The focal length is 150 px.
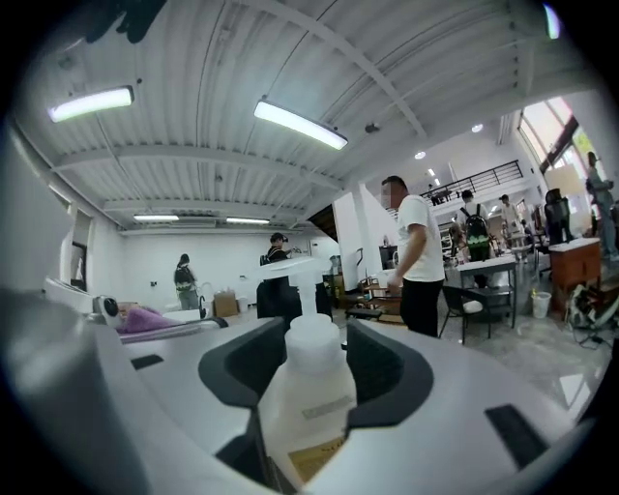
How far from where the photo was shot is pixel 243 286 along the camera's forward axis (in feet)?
14.899

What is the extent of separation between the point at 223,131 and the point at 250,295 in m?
4.583

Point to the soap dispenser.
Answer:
(308, 387)

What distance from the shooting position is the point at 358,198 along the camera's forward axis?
2834 millimetres

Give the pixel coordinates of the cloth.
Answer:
(145,317)

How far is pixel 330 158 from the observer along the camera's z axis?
95.31 inches

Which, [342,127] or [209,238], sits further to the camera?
[209,238]

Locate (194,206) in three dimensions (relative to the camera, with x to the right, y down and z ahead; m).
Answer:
(-2.861, -1.030, 2.907)

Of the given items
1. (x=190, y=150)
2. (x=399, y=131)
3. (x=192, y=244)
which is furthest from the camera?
(x=192, y=244)

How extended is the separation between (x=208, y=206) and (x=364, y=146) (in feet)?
12.066

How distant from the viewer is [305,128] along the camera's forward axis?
1423mm

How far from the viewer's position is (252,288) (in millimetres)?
4708

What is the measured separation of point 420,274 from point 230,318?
431.0cm

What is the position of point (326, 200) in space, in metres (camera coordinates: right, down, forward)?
(0.351, -1.234, 3.619)

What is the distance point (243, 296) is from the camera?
14.354ft

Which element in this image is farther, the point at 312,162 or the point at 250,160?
the point at 312,162

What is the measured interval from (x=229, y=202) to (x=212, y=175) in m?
1.155

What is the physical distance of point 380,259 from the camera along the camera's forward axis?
8.788 feet

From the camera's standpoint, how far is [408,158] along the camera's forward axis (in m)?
1.962
